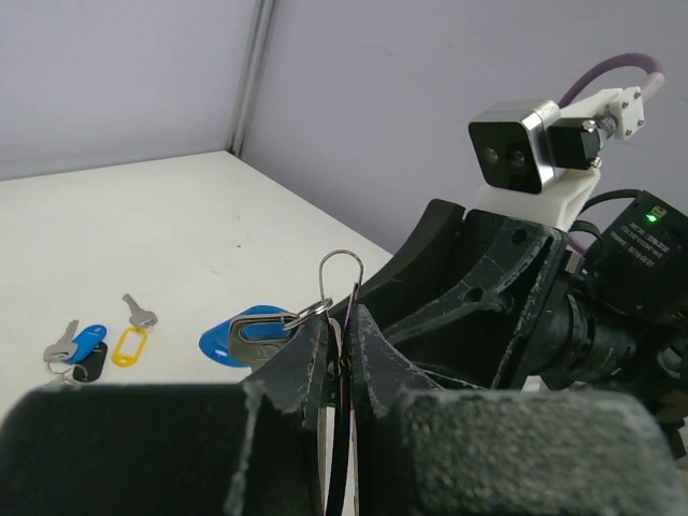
In this image, is the blue-headed key at (88,335) over 0.29 m away from the camera? Format: JSON Answer: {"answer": true}
Which sits in front relative to the camera, the point at (63,323) or the point at (312,353)? Format: JSON Answer: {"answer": "point at (312,353)"}
What's the distance between the yellow-headed key at (129,347) and the point at (650,321)? I need it in meters. Format: JSON Answer: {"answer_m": 0.42}
The point at (522,19) vs the dark-headed key at (92,361), which is nearer the lens? Format: JSON Answer: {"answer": "dark-headed key at (92,361)"}
